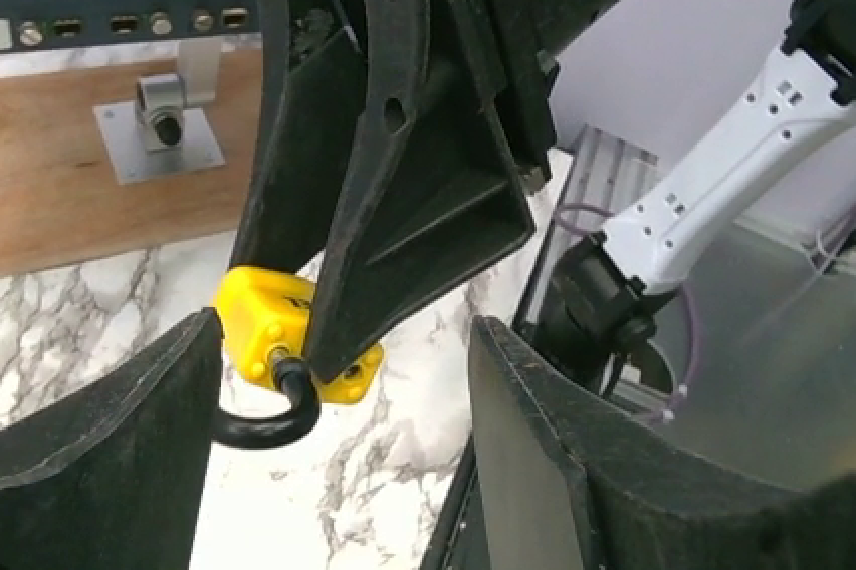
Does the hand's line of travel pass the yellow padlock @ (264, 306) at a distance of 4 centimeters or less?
No.
